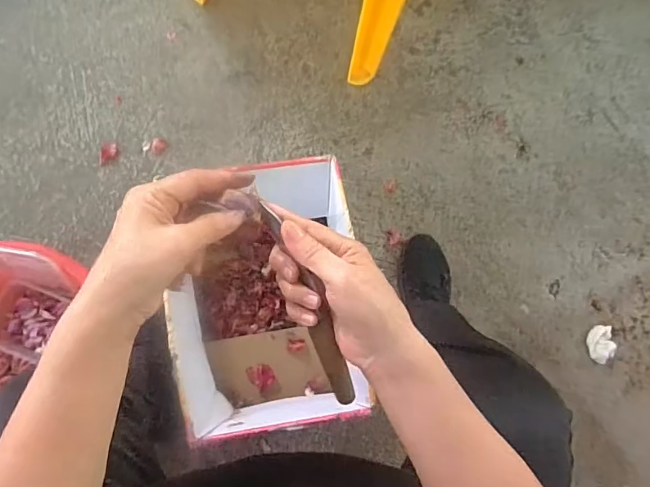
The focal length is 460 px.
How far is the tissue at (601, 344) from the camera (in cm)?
85.2
